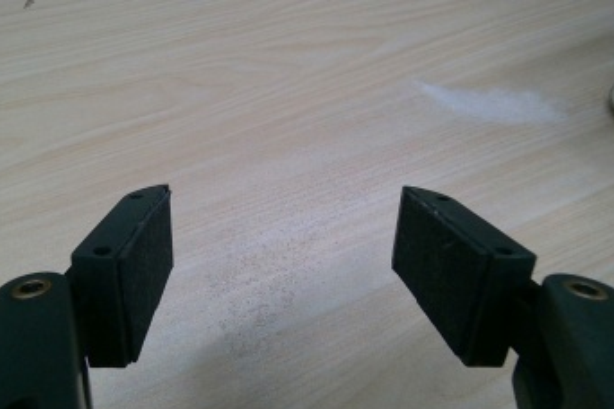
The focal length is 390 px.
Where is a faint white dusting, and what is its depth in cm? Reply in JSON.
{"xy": [505, 106], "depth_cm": 19.0}
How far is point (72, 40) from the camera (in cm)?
23.6
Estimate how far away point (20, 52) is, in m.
0.230
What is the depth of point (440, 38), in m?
0.226
